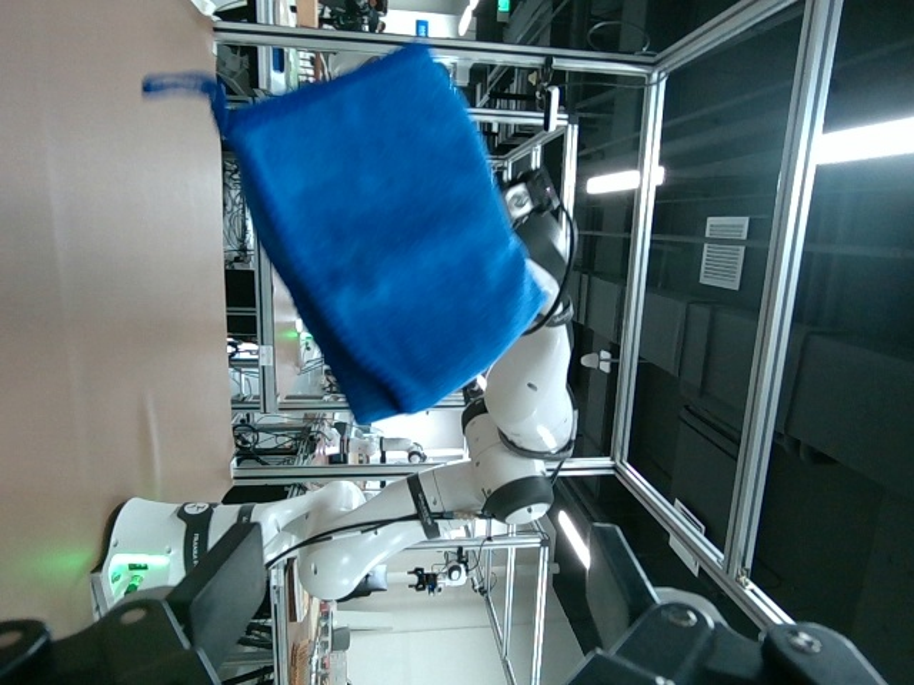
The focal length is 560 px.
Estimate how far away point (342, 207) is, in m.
0.25
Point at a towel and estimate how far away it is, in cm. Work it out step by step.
Location: (382, 224)
Edge pixels: (268, 255), (473, 124)
Apparent size = √((473 − 268)² + (255 − 124)²) = 243 px
Actual size ≈ 11.2 cm
Depth = focal length × actual size / apparent size = 560 × 11.2 / 243 = 25.8 cm
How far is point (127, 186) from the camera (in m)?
0.91
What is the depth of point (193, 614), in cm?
11.4
